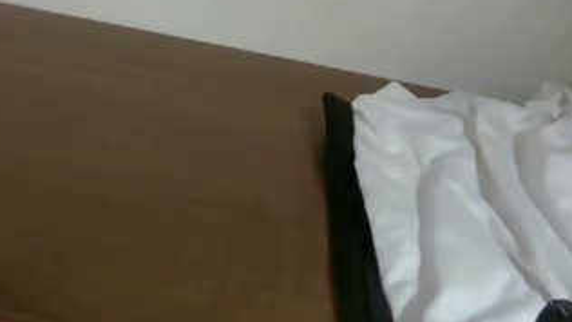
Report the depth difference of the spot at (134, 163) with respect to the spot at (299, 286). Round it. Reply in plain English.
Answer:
Looks like 7 cm.
